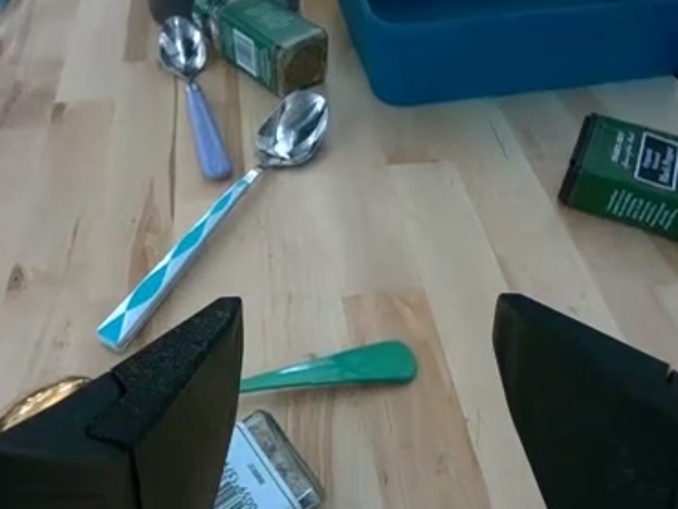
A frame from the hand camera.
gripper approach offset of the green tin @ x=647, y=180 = 8.1 inches
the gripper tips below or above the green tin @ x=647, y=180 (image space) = Below
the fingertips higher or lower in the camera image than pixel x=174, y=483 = Higher
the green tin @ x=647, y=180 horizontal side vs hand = Right
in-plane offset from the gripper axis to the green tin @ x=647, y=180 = Right: 6.5 inches; down: 1.3 inches
